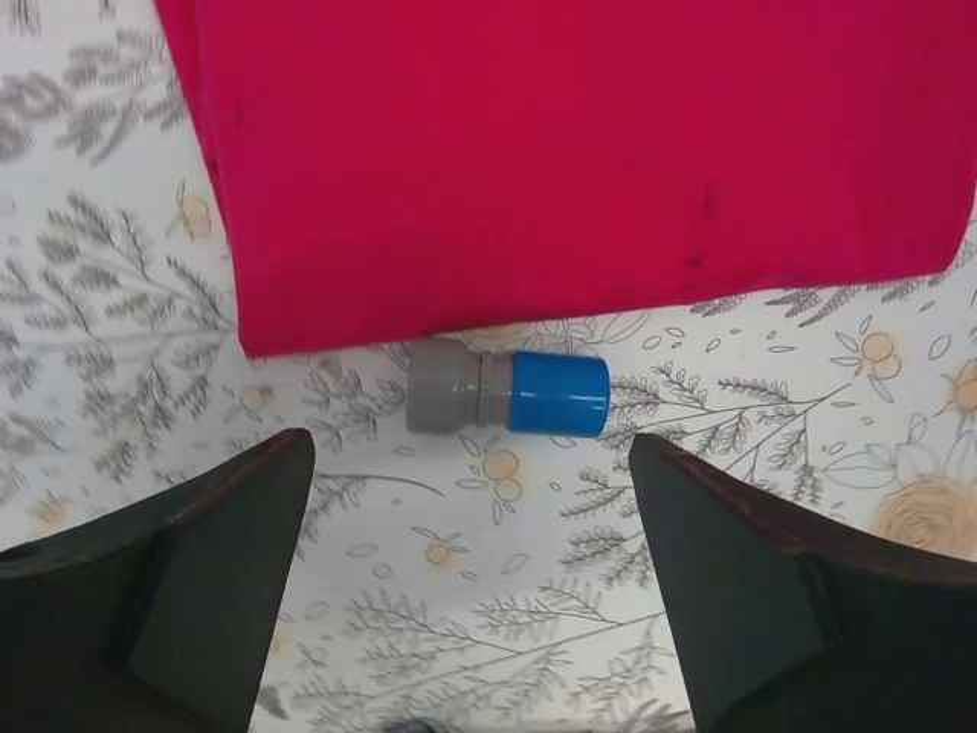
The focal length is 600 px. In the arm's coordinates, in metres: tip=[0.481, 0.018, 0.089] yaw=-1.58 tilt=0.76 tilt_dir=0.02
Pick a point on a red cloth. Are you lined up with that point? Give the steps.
Red cloth: pixel (429, 164)
Spot straight below the gripper: (476, 413)
Error right in the image ≈ -0.015 m
Error up in the image ≈ 0.078 m
Image right, in the arm's axes = (cos(yaw), sin(yaw)) = (cos(-1.58), sin(-1.58)) = (-0.009, -1.000)
Image up, in the arm's axes = (-sin(yaw), cos(yaw)) = (1.000, -0.009)
Move = error right × image right + error up × image up = -0.015 × (-0.009, -1.000) + 0.078 × (1.000, -0.009) = (0.078, 0.014) m
Goal = tip + move = (0.481, 0.018) + (0.078, 0.014) = (0.559, 0.032) m
Length of the move = √(0.078² + 0.014²) = 0.079 m
Lined up (within 0.02 m)? 0.079 ≥ 0.02, so no
